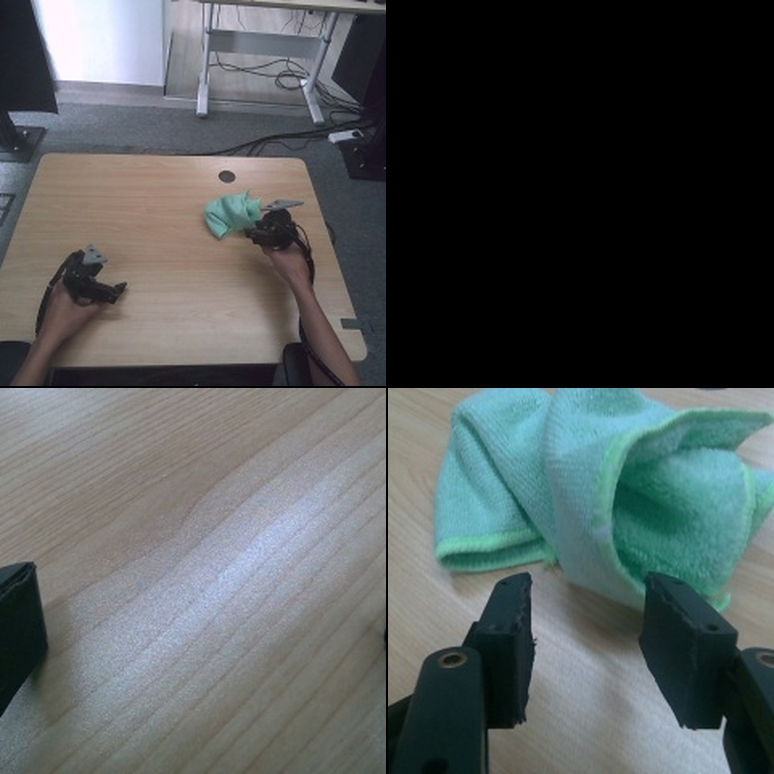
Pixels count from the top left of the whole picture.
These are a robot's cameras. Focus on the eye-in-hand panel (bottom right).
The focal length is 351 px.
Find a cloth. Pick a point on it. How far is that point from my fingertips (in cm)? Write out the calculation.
Where the fingertips would meet: pixel (585, 601), depth ≈ 11.2 cm
Cloth: pixel (636, 491), depth ≈ 15.1 cm
Forward = object depth - fingertip depth = 15.1 - 11.2 = 3.9 cm
Right of the fingertips ≈ 2.5 cm
Down from the fingertips ≈ -4.5 cm
Straight-line distance = √(forward² + right² + down²) = √(3.9² + 2.5² + (-4.5)²) = 6.5 cm
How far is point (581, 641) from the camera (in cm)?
15.2
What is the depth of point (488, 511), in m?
0.163
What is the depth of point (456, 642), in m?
0.153
